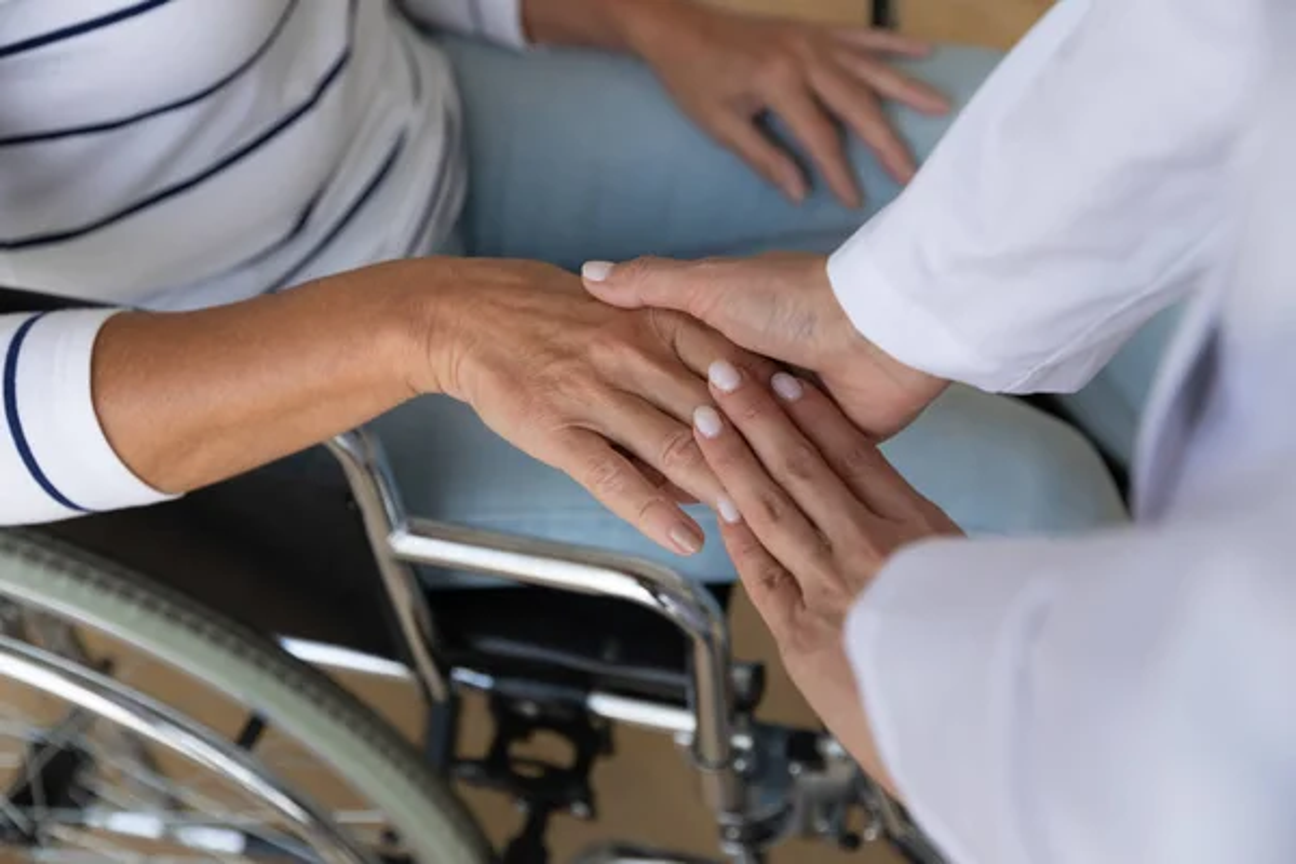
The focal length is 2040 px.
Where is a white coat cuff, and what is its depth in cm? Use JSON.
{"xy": [906, 320], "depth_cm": 97.9}
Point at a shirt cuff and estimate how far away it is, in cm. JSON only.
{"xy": [70, 415], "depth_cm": 100.3}
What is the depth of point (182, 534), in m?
1.123
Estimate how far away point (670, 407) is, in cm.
104.5
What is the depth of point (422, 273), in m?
1.076
